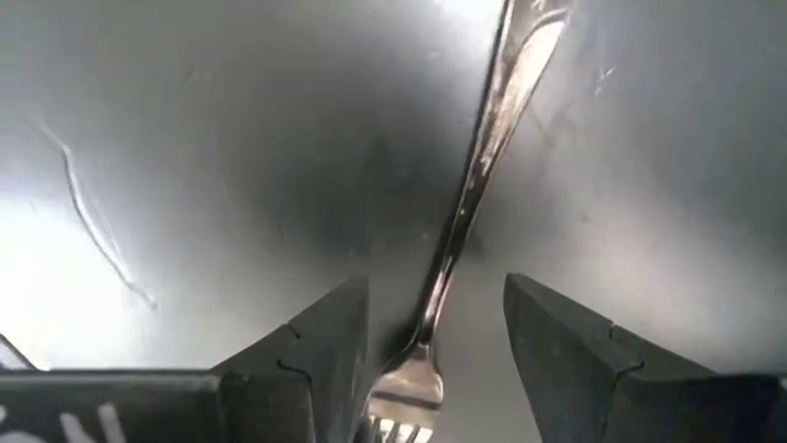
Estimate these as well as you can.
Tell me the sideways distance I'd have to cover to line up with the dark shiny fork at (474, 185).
right: 1.1 cm
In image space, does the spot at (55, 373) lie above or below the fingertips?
below
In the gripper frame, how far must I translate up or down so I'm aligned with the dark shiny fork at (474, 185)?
up: 2.5 cm
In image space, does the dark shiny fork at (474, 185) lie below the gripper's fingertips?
no
